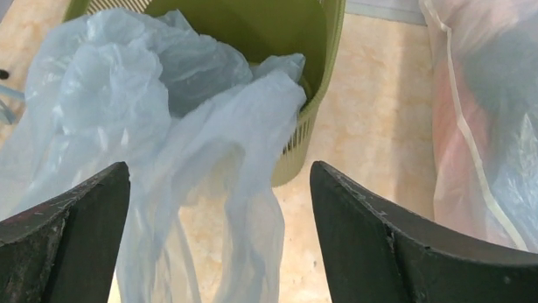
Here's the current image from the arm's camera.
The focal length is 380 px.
Depth-wise, along the approach, the trash bag seen at 511,2 lies in front of the fingers by 25.2 cm.
The arm's lateral step to align the jaws with the trash bag seen at 511,2 is 29.2 cm right.
